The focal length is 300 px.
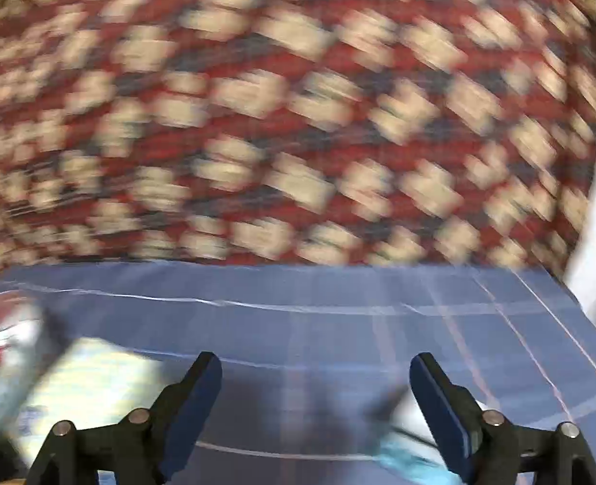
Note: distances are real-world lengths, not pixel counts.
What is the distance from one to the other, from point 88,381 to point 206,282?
242 mm

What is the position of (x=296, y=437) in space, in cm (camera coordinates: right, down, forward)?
(-0.3, 14.6, 18.8)

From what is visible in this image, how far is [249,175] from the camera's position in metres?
0.389

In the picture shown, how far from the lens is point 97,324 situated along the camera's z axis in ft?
1.014

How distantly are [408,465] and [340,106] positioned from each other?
0.384m

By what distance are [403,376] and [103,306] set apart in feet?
1.271

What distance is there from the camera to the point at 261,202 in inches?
16.14

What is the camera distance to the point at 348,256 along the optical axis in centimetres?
44.4

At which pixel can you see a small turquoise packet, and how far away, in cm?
(412, 468), 14.7 cm

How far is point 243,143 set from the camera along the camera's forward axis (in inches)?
14.48

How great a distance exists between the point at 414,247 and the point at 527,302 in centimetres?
19.9

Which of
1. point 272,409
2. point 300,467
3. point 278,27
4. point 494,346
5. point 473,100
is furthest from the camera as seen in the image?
point 473,100

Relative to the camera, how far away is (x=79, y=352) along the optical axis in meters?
0.193

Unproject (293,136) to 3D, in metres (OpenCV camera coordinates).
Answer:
(-0.007, -0.138, 0.367)

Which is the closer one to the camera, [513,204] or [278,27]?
[278,27]

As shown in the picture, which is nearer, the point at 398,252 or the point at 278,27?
the point at 278,27

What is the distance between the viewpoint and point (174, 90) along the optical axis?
0.326 m

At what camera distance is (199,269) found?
431mm
